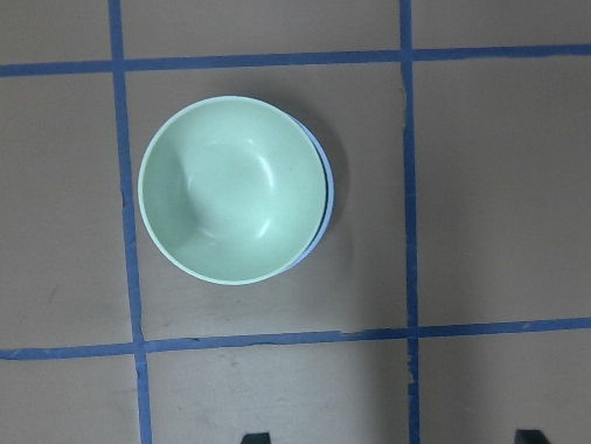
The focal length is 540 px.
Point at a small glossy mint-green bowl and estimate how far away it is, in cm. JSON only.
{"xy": [233, 182], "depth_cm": 45.0}
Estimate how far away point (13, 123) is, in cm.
45.4
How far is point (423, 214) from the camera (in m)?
0.473
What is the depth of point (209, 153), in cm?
43.5
